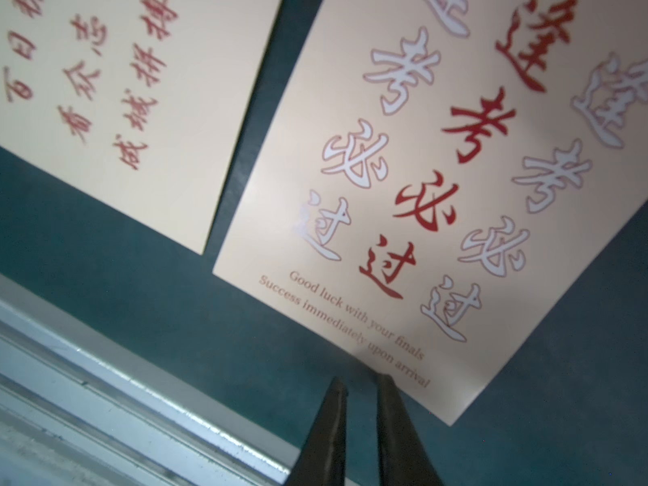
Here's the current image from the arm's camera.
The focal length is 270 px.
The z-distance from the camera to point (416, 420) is 10.6 cm.
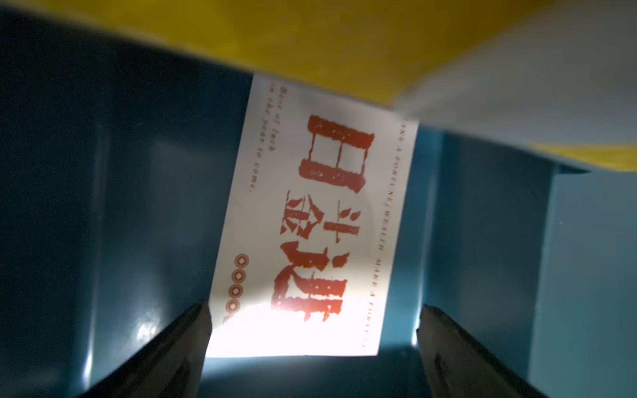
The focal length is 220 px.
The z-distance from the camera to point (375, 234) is 13.0 cm.
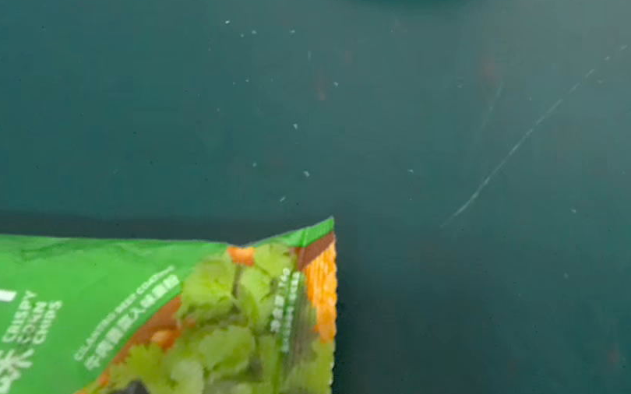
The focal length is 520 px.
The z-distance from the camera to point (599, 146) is 16.3 cm.
